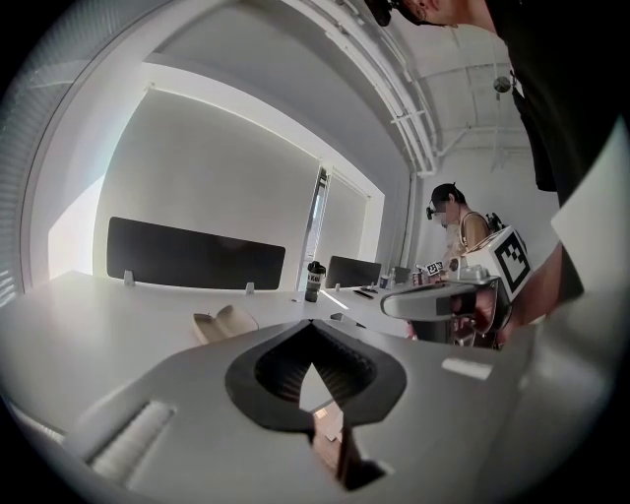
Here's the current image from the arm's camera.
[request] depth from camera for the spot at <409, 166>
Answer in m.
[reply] It's about 2.448 m away.
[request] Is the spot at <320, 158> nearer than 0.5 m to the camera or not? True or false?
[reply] False
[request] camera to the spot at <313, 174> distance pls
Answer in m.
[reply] Close to 1.123 m.
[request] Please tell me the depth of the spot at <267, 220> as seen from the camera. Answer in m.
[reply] It's roughly 0.922 m from the lens.
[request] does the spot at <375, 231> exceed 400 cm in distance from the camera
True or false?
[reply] False
